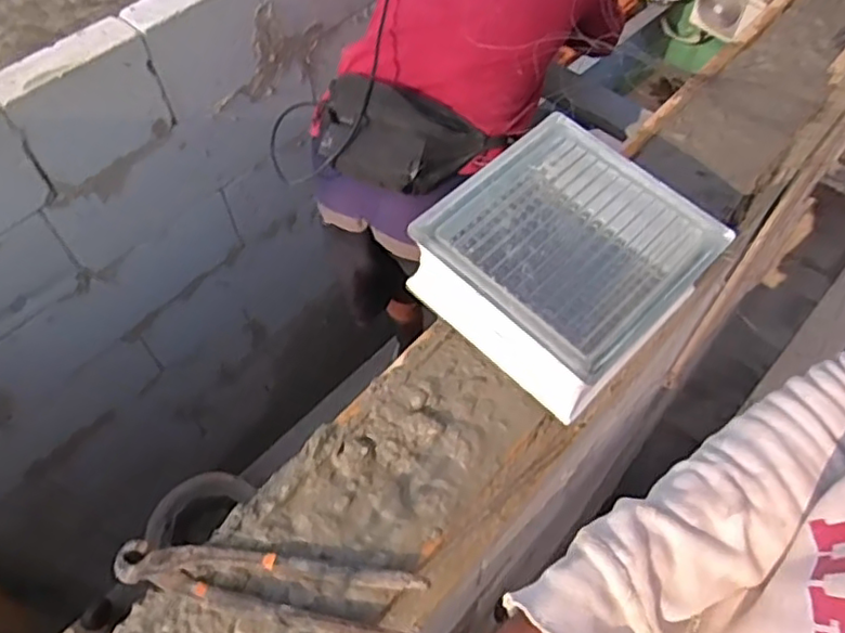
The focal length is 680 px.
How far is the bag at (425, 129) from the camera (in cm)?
95.8
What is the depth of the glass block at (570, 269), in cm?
56.6
